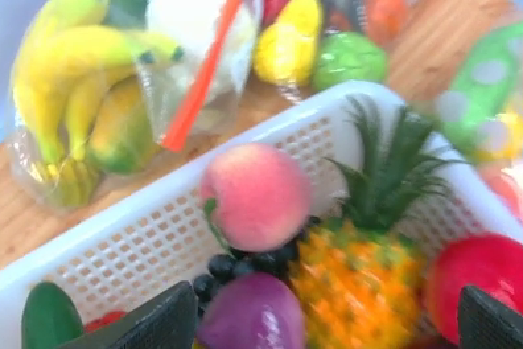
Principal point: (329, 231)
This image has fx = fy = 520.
where's the pineapple relative to the fingertips? xyz in cm, axes x right, y down, z forward
(1.9, 0.5, 18.7)
Starting at the gripper's fingertips, how far do you go along each camera axis (x right, y down, z forward) to get to the peach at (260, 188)? Answer in cm as x, y, z.
(-4.3, -4.8, 18.0)
